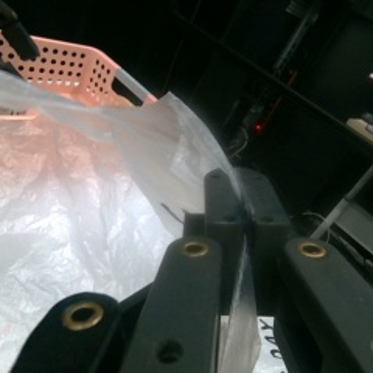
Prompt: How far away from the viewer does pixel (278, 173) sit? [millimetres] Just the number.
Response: 1950

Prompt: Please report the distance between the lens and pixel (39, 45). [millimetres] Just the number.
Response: 487

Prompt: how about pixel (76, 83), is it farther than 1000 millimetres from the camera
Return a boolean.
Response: False

